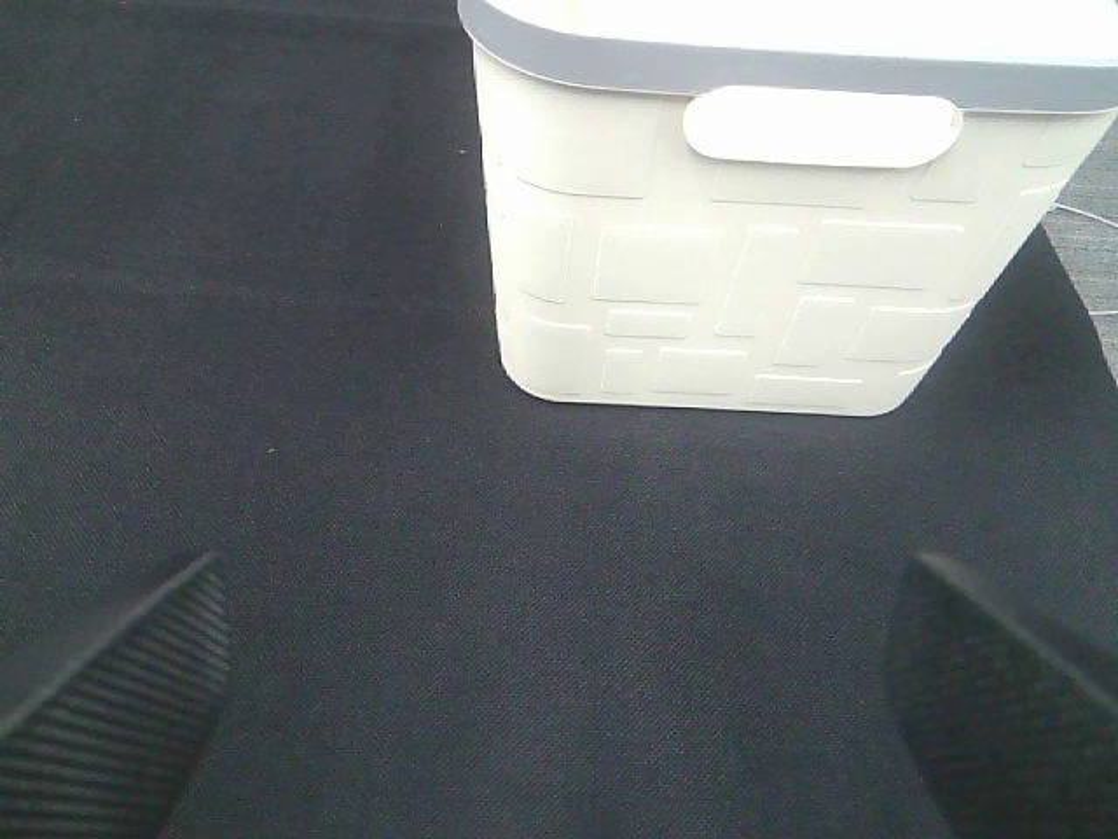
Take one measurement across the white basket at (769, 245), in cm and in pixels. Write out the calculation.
Actual span ≈ 20.4 cm
Opposite edges: (488, 208), (1048, 208)
Span in the image = 1048 - 488 = 560 px
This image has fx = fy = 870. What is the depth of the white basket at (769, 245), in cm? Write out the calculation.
Depth = focal length * actual span / span in the image = 870 * 20.4 / 560 = 31.7 cm
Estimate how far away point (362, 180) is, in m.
0.509
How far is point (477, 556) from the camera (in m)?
0.366
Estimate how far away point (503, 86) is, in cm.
29.0
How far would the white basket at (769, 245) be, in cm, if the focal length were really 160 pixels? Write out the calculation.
Depth = focal length * actual span / span in the image = 160 * 20.4 / 560 = 5.8 cm
